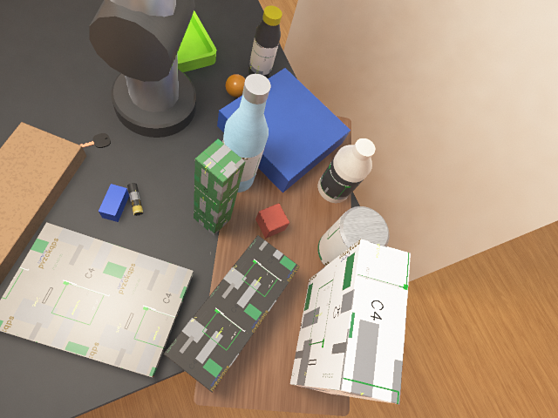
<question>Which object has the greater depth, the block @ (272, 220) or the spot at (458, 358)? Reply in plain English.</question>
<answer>From the camera's viewpoint, the farther of the block @ (272, 220) and the spot at (458, 358) is the spot at (458, 358).</answer>
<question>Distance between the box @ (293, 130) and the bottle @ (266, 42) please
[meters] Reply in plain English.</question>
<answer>Between the box @ (293, 130) and the bottle @ (266, 42), the distance is 0.157 metres.</answer>
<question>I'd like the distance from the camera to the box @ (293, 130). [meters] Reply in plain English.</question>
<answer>The box @ (293, 130) lies at roughly 0.654 metres from the camera.</answer>
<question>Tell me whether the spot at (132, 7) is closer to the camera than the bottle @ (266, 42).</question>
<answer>Yep</answer>
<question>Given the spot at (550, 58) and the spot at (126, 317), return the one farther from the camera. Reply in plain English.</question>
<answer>Of the spot at (550, 58) and the spot at (126, 317), the one farther from the camera is the spot at (550, 58).</answer>
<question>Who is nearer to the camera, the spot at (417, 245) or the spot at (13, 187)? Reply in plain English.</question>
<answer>Of the spot at (417, 245) and the spot at (13, 187), the one in front from the camera's view is the spot at (13, 187).</answer>
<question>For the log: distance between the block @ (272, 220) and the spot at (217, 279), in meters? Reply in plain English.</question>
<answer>A string stretched from the block @ (272, 220) to the spot at (217, 279) would measure 0.121 metres.</answer>
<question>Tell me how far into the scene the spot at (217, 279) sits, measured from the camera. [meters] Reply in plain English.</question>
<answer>The range from the camera to the spot at (217, 279) is 0.579 metres.</answer>
